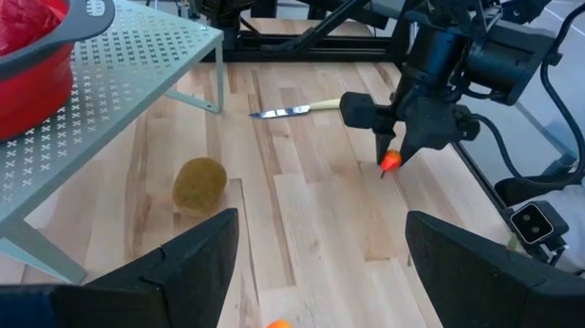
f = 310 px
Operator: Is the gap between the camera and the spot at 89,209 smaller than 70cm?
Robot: Yes
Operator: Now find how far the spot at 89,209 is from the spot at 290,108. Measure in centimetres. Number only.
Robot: 31.8
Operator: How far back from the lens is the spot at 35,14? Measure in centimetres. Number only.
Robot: 21.0
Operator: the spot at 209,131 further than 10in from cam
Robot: Yes
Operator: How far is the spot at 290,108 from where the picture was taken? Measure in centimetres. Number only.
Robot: 51.8
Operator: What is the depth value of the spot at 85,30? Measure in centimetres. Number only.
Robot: 22.0
